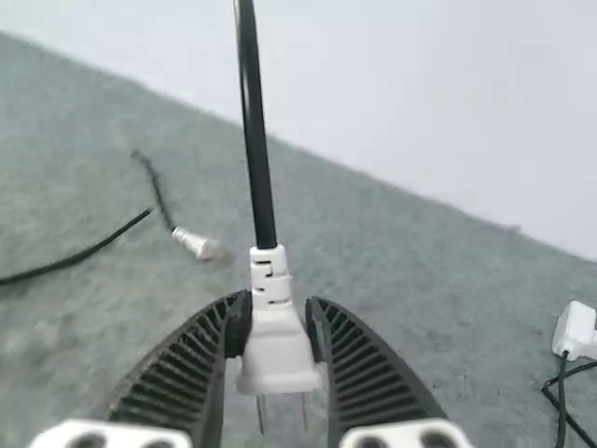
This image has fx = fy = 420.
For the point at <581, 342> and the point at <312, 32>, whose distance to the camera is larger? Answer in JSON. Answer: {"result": "point at <312, 32>"}
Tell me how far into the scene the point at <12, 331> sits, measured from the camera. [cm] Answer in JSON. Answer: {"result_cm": 25.8}
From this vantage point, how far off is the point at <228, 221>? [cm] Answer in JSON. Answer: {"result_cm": 37.9}
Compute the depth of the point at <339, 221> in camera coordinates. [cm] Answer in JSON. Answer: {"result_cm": 42.1}
